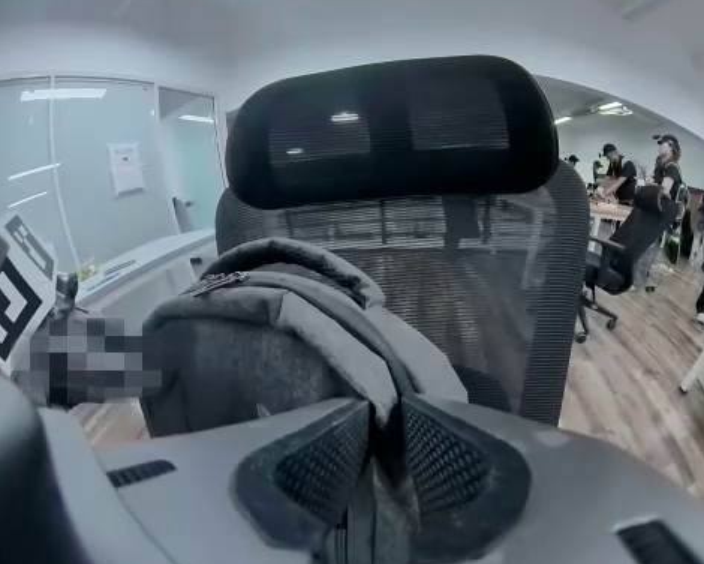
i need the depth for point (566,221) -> 202 millimetres
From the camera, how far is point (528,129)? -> 160 millimetres
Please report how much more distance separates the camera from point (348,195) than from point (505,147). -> 84 millimetres
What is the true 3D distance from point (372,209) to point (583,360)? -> 1579 millimetres
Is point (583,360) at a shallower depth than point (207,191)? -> yes
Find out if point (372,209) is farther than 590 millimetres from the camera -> no
